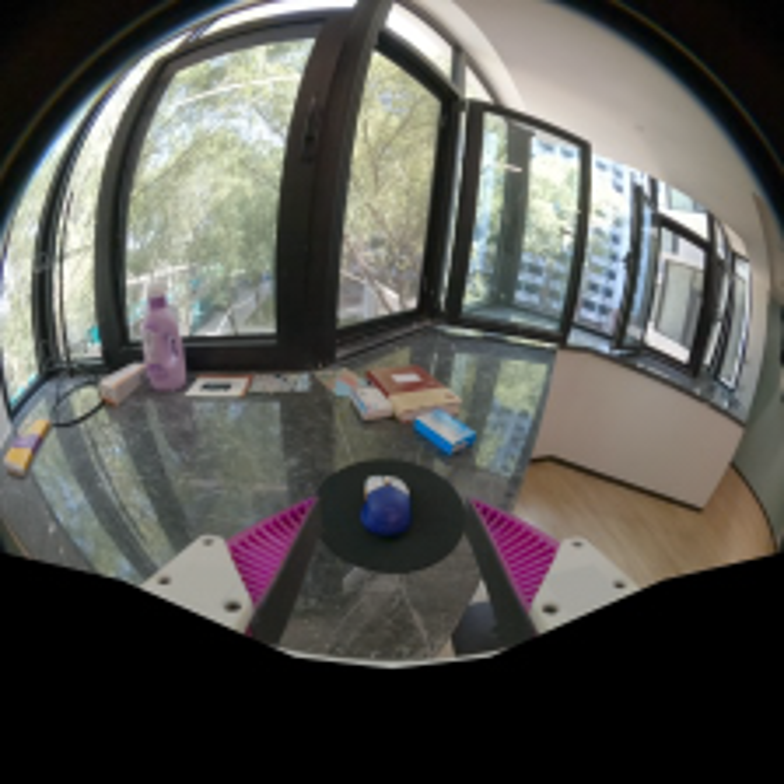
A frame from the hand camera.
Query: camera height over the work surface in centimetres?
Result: Approximately 34.0 cm.
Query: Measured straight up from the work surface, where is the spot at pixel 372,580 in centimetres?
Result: Approximately 0.0 cm.
